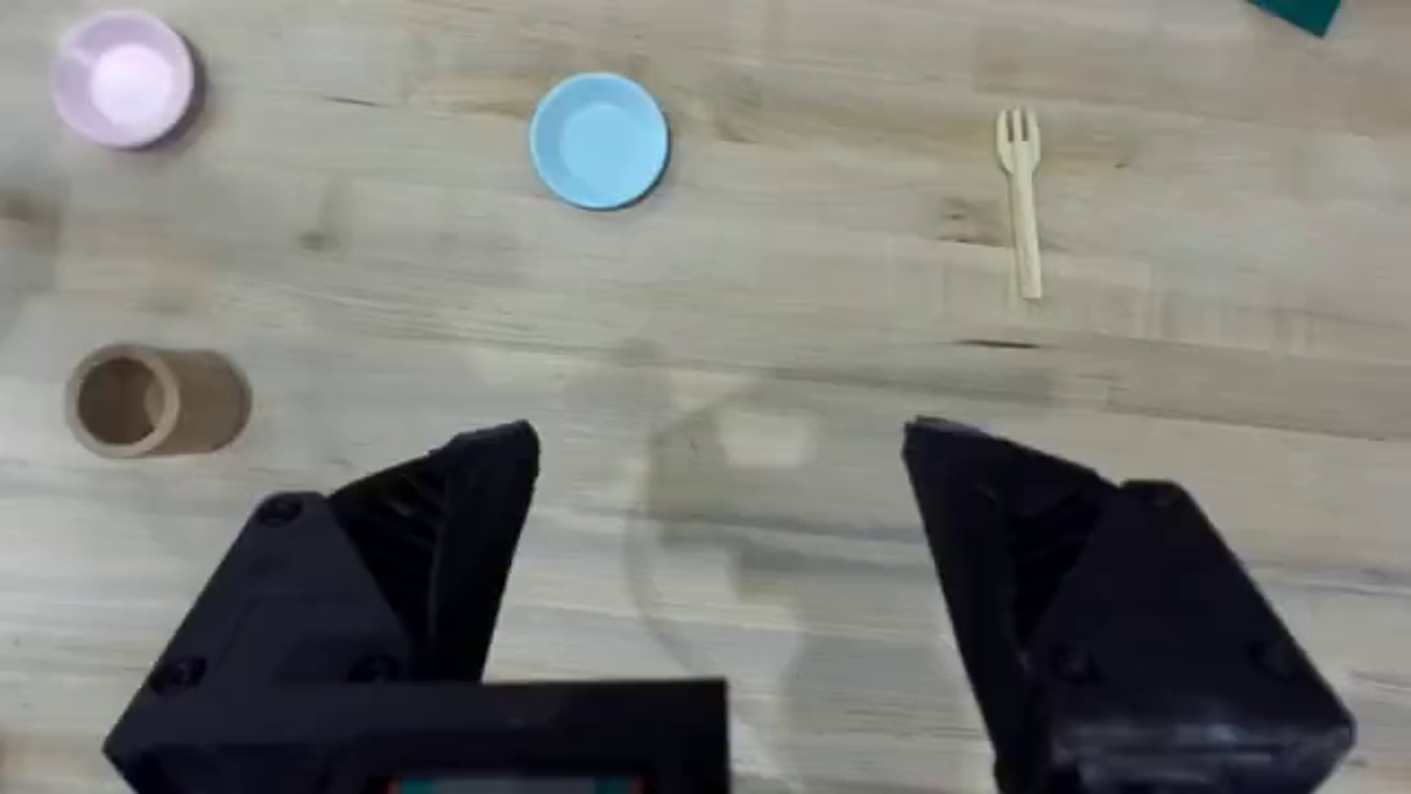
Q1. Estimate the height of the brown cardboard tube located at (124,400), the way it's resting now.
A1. 58 millimetres

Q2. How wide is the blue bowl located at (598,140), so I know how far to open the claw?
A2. 80 millimetres

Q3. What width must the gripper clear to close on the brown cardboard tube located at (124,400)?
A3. 54 millimetres

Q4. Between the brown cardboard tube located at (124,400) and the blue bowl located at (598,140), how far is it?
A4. 292 millimetres

